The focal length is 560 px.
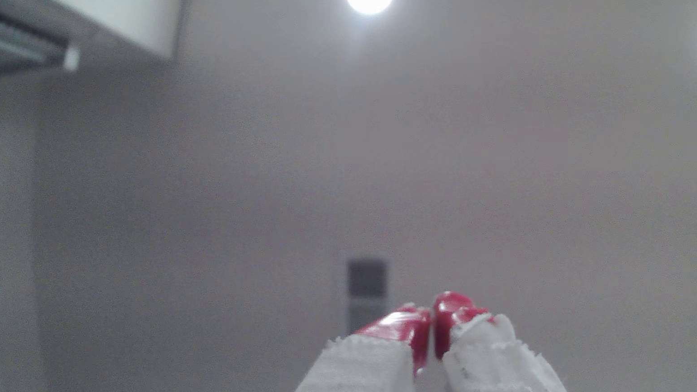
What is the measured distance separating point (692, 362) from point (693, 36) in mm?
648

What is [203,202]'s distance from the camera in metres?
0.969

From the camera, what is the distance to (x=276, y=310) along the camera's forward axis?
3.151ft

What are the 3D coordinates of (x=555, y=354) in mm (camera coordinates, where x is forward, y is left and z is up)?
(904, -366, -286)

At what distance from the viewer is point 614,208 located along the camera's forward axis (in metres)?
0.882

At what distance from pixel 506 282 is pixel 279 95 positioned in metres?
0.507

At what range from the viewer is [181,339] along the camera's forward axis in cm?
98.4

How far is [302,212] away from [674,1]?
2.690ft

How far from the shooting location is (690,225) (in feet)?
2.813

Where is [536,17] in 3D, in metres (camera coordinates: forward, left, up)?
(0.892, -0.327, 0.318)

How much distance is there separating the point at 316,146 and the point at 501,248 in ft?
1.176

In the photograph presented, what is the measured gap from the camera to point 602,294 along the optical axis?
888 millimetres

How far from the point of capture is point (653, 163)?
868 mm

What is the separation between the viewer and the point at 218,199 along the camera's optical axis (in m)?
0.966

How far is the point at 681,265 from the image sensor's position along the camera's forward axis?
862mm

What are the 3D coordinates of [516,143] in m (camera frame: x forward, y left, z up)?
(0.904, -0.281, 0.089)

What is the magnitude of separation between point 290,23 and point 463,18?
0.306 meters

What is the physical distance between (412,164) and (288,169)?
21.0 centimetres
